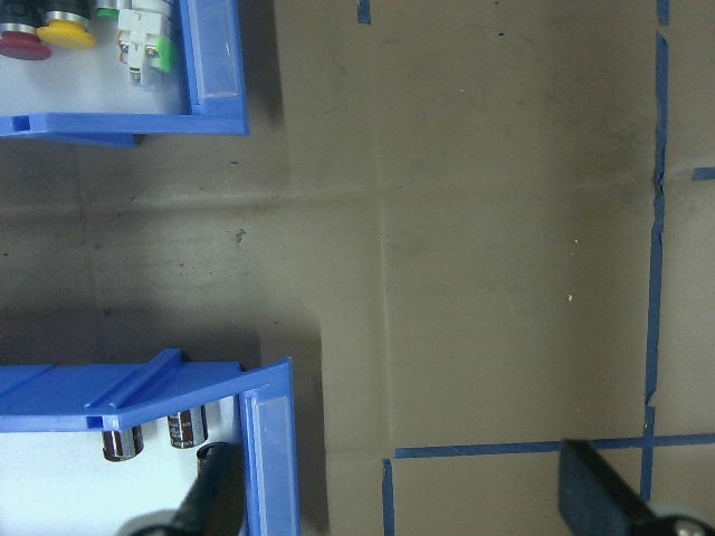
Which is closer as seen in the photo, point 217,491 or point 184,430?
point 217,491

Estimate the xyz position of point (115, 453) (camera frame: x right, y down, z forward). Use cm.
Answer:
(-20.1, 15.3, 42.1)

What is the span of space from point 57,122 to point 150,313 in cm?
19.5

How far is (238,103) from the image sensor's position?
0.370m

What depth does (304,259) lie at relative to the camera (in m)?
0.447

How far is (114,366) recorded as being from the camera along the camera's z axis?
0.456 meters

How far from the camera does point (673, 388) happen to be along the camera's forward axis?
1.512 ft

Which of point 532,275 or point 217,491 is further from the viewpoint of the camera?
point 532,275

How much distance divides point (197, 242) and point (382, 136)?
182 mm

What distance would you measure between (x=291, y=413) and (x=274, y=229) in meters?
0.154

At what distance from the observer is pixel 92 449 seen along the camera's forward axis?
1.512 ft

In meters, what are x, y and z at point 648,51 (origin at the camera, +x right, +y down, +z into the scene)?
(0.231, -0.174, 0.415)

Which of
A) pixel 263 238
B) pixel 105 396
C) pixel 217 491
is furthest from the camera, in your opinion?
pixel 263 238

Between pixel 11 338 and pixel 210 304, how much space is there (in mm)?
185

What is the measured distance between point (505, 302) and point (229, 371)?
0.803 feet

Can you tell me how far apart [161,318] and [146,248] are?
0.063 m

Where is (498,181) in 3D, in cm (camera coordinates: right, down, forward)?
(11.5, -7.2, 43.3)

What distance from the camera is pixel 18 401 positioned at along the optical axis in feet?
1.200

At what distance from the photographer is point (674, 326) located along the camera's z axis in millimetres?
451

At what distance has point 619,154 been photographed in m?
0.428

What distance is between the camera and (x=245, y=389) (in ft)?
1.272

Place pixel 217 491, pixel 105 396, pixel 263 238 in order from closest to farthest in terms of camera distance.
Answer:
pixel 217 491
pixel 105 396
pixel 263 238

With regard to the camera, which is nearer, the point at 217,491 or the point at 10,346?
the point at 217,491
